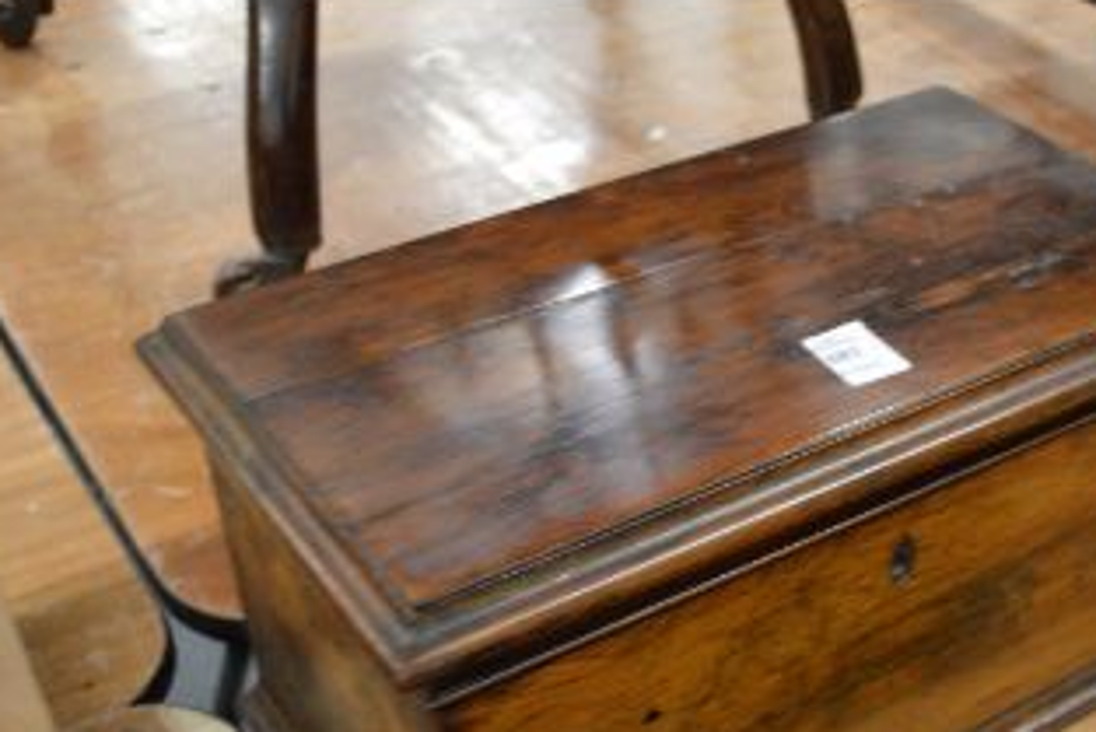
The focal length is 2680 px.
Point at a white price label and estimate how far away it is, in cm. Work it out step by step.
Position in the image: (856, 355)
Edges: (800, 341), (912, 366)
Size in the image = √((912 − 800)² + (366 − 341)²) = 115 px
Actual size ≈ 3.2 cm
Depth = focal length × actual size / size in the image = 2680 × 3.2 / 115 = 74.6 cm
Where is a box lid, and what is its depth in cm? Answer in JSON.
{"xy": [681, 366], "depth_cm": 74.4}
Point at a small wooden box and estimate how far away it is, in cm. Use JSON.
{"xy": [712, 523], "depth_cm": 69.6}
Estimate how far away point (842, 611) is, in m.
0.75
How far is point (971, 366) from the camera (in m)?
0.75
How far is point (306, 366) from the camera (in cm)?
74.0
